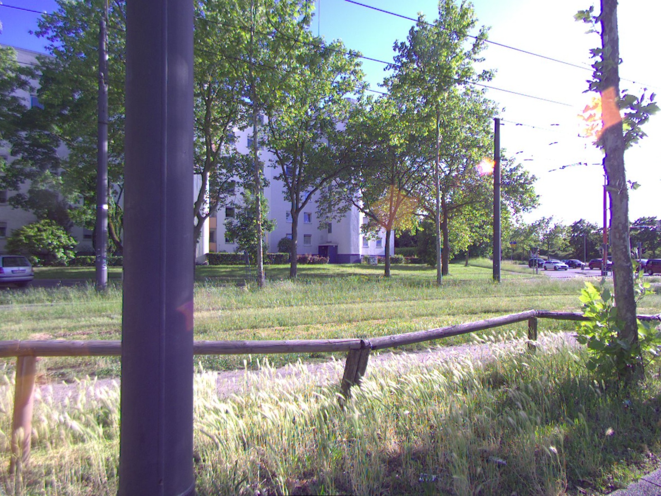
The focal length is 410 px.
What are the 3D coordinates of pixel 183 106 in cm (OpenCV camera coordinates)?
(-69, -64, 191)

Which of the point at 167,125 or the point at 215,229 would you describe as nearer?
the point at 167,125

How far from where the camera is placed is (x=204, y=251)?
40702 mm

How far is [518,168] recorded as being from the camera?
32439 millimetres

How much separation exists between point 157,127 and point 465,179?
34.0m

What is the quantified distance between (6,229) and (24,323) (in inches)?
1372

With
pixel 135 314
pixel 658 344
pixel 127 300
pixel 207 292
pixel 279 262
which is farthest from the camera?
pixel 279 262

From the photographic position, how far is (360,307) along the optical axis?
9.92m

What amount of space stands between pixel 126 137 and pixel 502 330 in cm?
735

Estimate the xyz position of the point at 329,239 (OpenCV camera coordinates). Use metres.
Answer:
(-0.19, -1.07, 53.97)

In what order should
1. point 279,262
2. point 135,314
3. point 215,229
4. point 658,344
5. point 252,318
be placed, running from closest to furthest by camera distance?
point 658,344 → point 252,318 → point 135,314 → point 279,262 → point 215,229

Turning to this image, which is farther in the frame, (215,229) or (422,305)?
(215,229)

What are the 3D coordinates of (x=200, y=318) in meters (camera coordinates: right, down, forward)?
(-2.49, 1.30, 7.69)

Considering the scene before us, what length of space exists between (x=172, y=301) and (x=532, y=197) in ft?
105

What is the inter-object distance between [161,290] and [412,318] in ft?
27.8

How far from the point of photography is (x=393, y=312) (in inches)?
375

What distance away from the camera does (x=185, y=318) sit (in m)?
7.87

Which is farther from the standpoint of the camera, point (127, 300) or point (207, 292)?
point (207, 292)

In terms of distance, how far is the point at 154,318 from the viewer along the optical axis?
25.0 feet

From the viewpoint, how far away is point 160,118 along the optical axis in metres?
1.81

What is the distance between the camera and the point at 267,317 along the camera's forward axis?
27.7 ft

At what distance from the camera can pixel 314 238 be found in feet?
177

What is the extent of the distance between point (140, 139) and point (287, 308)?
8615 mm
